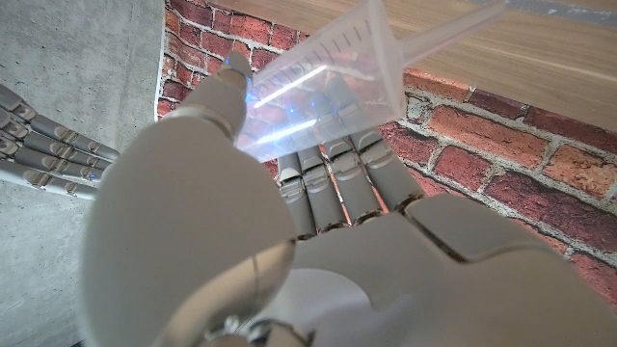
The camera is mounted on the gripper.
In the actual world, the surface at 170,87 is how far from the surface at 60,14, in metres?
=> ~0.294 m.
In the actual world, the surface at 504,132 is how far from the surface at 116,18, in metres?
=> ~1.074 m.
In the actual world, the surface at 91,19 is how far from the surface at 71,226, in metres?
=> ~0.683 m.
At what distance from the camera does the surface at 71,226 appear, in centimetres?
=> ~82.7 cm.
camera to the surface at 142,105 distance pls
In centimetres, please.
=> ~83.7 cm.
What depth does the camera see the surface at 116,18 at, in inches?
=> ~26.6 in.
